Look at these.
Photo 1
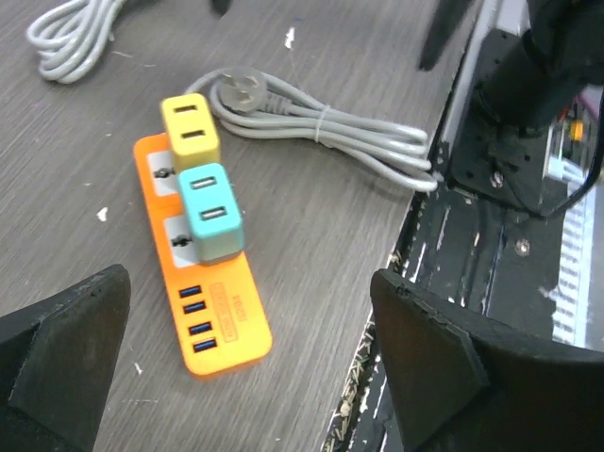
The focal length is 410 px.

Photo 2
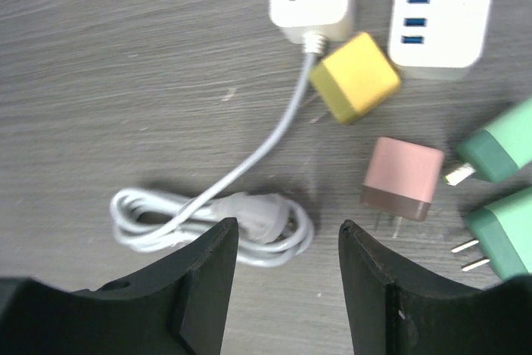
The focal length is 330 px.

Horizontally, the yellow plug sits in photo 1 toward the left.
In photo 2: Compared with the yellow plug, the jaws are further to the left in the image.
